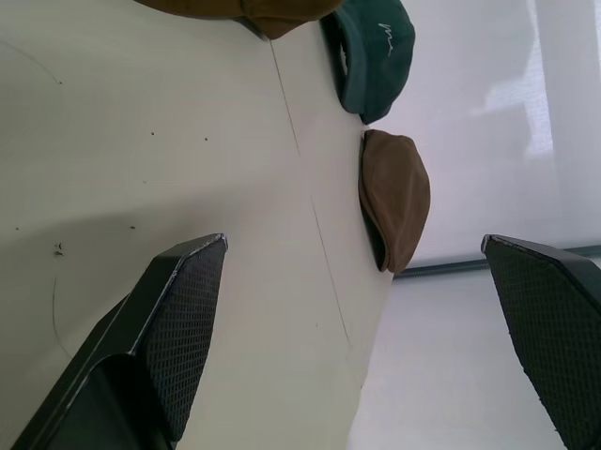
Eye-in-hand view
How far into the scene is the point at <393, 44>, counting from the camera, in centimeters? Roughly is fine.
~46 centimeters
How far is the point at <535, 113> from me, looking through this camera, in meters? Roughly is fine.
~0.80 meters
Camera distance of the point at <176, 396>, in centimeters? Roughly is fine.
~7 centimeters
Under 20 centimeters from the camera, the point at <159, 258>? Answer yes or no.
yes
